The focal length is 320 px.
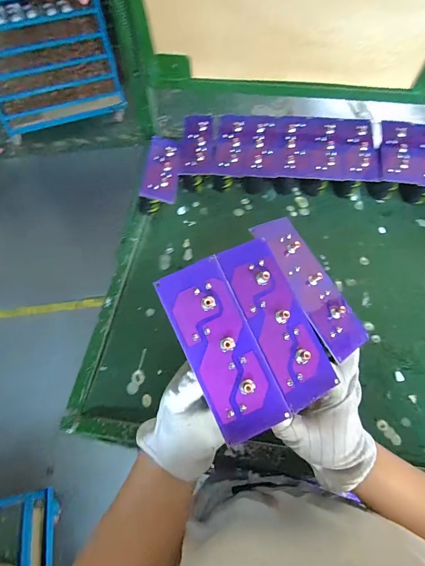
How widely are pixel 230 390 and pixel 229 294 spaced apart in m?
0.074

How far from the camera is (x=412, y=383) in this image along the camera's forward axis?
0.392 metres

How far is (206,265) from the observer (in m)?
0.254

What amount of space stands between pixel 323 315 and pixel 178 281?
12.9cm

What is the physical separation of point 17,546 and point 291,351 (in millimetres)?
1273

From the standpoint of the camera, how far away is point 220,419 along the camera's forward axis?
0.783 ft

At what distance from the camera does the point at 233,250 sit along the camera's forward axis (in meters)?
0.264

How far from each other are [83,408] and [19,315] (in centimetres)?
164.9

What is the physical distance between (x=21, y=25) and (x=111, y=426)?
2793 mm

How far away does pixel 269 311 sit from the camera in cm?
26.0

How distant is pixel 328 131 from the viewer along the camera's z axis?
1.827ft

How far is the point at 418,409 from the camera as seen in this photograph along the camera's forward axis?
37.6cm

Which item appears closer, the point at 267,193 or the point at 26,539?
the point at 267,193

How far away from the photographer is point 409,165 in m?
0.512

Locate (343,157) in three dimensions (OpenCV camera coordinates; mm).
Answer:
(216, -208, 525)

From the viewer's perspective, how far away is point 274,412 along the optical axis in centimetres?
24.1

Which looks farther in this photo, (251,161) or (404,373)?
(251,161)

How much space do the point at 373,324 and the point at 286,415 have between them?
261 mm

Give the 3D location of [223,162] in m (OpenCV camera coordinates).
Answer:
(0.018, -0.205, 0.538)

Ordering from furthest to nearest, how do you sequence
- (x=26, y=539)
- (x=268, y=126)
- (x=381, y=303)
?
(x=26, y=539) > (x=268, y=126) > (x=381, y=303)

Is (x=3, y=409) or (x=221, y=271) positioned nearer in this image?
(x=221, y=271)

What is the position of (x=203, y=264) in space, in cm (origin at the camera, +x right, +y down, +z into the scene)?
(-0.7, -1.5, 25.5)

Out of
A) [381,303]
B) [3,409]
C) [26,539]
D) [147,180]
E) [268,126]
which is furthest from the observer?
[3,409]
